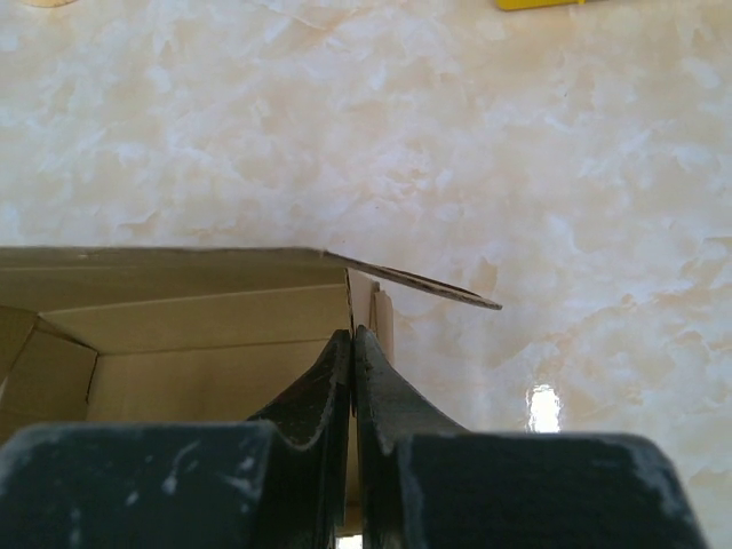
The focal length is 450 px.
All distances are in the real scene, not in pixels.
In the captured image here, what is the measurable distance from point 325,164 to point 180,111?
11.0cm

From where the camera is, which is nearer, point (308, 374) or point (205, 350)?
point (308, 374)

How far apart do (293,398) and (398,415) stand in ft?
0.072

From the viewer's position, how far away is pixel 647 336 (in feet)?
0.782

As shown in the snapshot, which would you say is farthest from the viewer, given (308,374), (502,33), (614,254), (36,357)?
(502,33)

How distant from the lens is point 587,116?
271 mm

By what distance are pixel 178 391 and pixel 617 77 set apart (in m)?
0.324

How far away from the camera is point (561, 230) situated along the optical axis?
0.256 metres

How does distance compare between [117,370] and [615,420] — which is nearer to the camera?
[615,420]

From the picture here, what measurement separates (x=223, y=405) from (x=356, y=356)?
16.1cm

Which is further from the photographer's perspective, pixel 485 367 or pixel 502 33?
pixel 502 33

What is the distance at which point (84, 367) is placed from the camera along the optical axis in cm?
25.5

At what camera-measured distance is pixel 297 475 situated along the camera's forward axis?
4.3cm

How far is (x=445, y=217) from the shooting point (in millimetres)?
265

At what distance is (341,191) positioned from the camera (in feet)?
0.902

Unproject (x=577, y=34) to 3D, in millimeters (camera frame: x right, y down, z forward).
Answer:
(135, -156, 284)

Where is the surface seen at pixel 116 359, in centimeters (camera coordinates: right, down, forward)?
(-14.9, 4.8, 26.4)

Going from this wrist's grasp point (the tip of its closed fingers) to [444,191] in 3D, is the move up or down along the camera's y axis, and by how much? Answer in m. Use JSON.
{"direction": "up", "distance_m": 0.072}

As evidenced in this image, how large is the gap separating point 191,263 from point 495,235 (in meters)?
0.166

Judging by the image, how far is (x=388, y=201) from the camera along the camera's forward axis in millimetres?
271

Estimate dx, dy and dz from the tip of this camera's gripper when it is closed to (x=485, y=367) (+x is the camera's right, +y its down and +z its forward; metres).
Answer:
(0.069, 0.028, 0.094)

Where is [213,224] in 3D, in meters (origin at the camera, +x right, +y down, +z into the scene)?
(-0.095, -0.033, 0.278)

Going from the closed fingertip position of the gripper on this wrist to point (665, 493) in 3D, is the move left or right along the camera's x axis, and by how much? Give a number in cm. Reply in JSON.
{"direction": "right", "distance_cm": 2.5}

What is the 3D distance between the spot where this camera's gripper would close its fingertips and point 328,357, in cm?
3.4

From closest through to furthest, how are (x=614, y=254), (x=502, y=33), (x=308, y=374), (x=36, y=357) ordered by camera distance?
(x=308, y=374) < (x=36, y=357) < (x=614, y=254) < (x=502, y=33)

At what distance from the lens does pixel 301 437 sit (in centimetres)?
6.8

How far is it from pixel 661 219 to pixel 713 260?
34 millimetres
